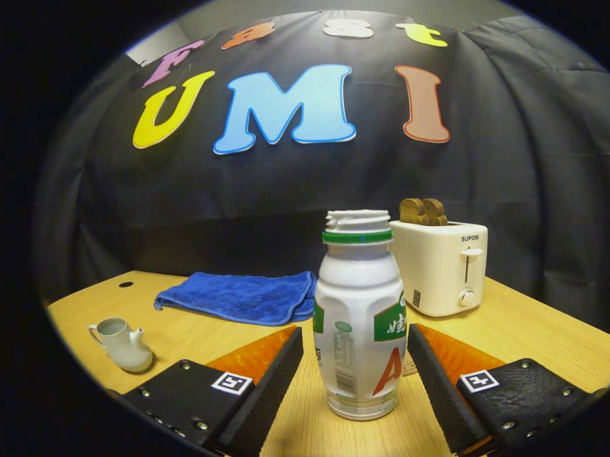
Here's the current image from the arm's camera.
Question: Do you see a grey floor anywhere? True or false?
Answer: false

Question: Locate a white toaster and estimate the distance from the camera (inches).
Answer: 442,268, 10 inches

Question: Any blue towel in view? True or false?
Answer: true

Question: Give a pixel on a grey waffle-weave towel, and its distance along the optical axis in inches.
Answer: I can't answer that: there isn't a grey waffle-weave towel in the photo.

